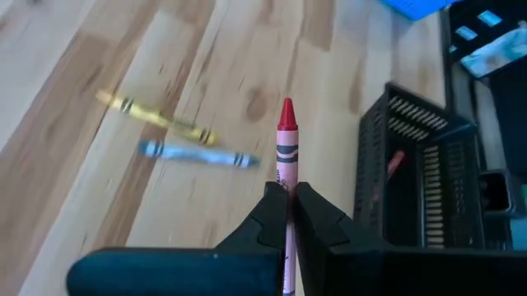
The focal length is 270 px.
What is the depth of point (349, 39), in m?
0.322
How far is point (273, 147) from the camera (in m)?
0.239
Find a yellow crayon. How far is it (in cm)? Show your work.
Pixel: (185, 128)
Endpoints: (97, 93), (215, 141)
Size in the image = sqrt((215 - 97)**2 + (141 - 93)**2) = 127 px
Actual size ~ 9.3 cm
Depth = focal length * actual size / size in the image = 270 * 9.3 / 127 = 19.8 cm
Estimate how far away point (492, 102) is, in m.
2.004
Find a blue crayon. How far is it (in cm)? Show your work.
Pixel: (154, 148)
Endpoints: (138, 147), (258, 161)
Size in the image = sqrt((258 - 138)**2 + (161 - 147)**2) = 121 px
Actual size ~ 9.4 cm
Depth = focal length * actual size / size in the image = 270 * 9.4 / 121 = 21.0 cm
